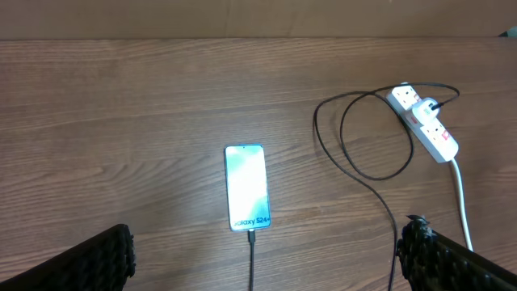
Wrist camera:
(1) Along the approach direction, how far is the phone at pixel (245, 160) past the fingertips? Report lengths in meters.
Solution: roughly 0.372 meters
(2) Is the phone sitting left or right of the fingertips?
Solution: left
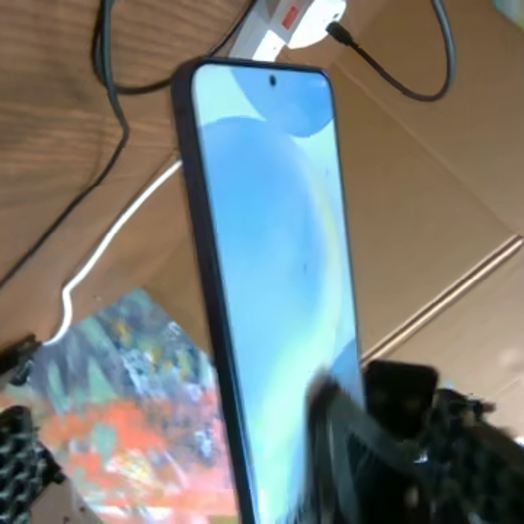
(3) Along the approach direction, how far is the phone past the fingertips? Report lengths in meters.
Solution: roughly 0.070 meters
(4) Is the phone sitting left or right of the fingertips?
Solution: right
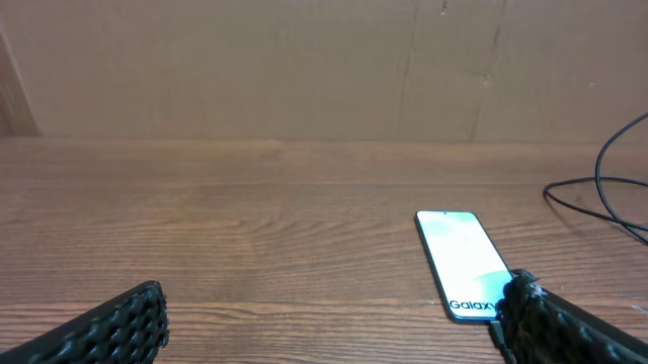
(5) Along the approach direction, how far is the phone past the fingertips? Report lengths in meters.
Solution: roughly 0.183 meters
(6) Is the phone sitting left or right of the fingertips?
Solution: right
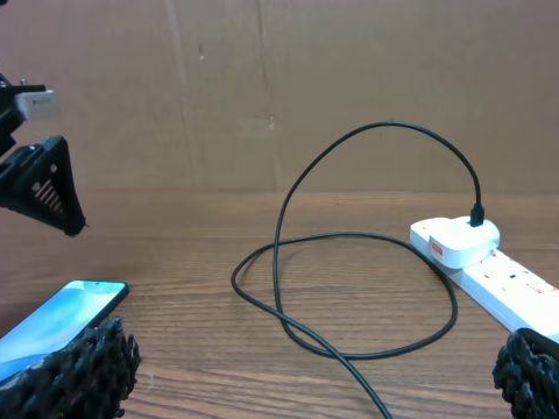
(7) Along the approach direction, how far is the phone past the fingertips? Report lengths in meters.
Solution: roughly 0.234 meters
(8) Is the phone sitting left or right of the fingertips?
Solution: left
